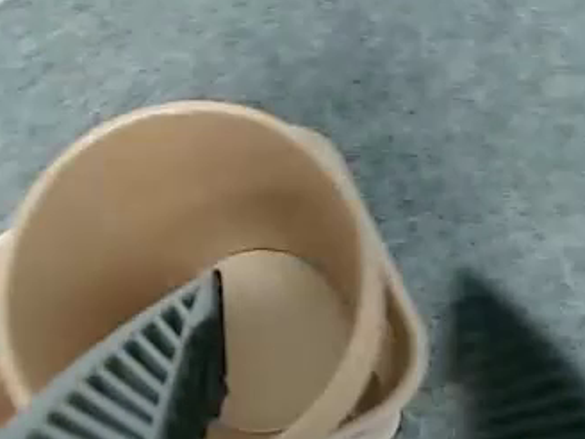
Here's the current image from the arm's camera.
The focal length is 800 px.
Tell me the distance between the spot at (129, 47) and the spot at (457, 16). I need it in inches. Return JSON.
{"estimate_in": 6.3}
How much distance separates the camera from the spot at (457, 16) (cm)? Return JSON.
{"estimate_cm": 38.0}
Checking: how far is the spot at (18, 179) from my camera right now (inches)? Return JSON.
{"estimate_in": 15.0}
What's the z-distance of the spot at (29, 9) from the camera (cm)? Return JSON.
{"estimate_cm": 41.2}
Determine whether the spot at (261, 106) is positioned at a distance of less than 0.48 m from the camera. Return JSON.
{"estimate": true}
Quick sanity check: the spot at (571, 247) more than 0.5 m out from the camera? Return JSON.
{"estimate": false}
